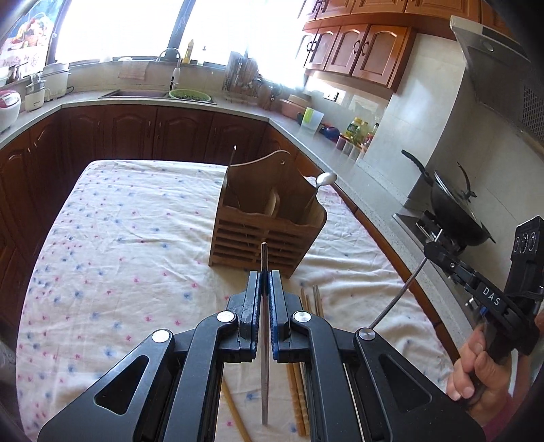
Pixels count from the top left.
> what depth is the point at (x=141, y=130) at
Round it. Reply in plain English.
I'd estimate 108 cm.
> Tell me which of the point at (x=285, y=125) and the point at (x=106, y=232) is more distant from the lens. Reply in plain English.
The point at (x=285, y=125) is deeper.
> Q: distance between the point at (x=141, y=130) and the point at (x=285, y=125)? Round it. Reply in plain English.
Approximately 94 cm.
> I'd like the distance from the camera to the point at (x=151, y=72). Round it. Reply in plain English.
Its depth is about 123 cm.
> Does the point at (x=224, y=104) appear deeper in the image than the point at (x=418, y=129)? Yes or no?
Yes.
> From where this photo was taken, how far away is the point at (x=344, y=315)? Round it. Reply in plain English.
Estimated at 34 cm.
